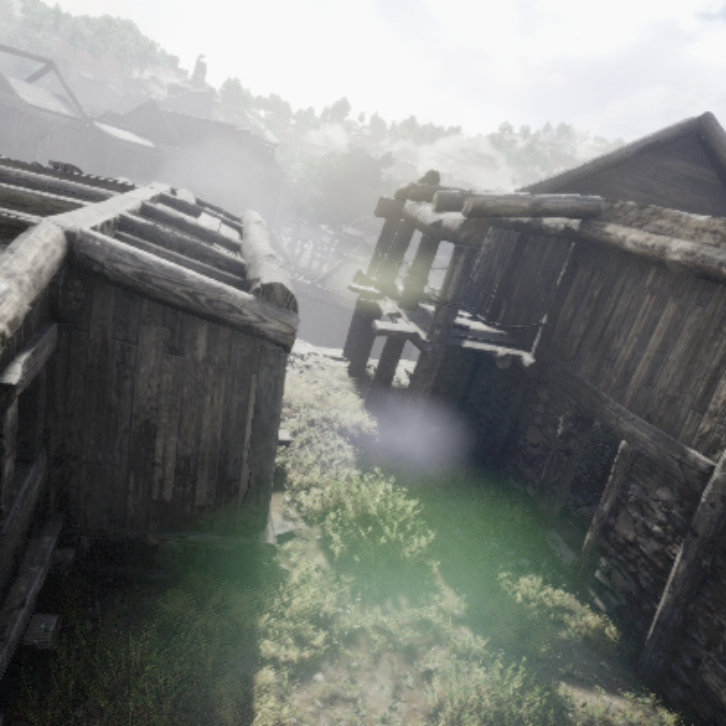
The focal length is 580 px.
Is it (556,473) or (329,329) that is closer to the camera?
(556,473)

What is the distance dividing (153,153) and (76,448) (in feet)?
142

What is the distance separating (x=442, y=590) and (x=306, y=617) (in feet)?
7.03

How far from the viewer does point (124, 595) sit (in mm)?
6372

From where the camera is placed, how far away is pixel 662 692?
263 inches

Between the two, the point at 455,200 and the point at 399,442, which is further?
the point at 455,200

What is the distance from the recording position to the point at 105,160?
40933mm

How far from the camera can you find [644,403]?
7.96m

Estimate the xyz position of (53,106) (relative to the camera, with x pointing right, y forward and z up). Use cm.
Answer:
(-2062, 3893, 1719)

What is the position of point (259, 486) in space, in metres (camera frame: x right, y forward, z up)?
(-1.18, 6.75, -1.41)

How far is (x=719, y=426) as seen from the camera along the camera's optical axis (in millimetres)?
6677

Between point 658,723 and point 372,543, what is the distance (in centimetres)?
373

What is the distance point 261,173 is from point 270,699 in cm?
6144

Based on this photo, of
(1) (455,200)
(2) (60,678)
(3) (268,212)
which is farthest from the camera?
(3) (268,212)

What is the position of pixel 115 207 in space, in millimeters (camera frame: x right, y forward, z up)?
(-3399, 8061, 2166)

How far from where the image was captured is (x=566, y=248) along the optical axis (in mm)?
10618

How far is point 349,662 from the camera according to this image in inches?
243

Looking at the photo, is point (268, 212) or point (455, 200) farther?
point (268, 212)

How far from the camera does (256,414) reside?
6.48 meters

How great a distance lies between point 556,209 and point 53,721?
31.2 feet

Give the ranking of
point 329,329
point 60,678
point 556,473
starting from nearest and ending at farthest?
point 60,678
point 556,473
point 329,329

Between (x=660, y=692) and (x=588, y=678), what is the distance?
0.90 metres

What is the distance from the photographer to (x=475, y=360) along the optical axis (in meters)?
13.3
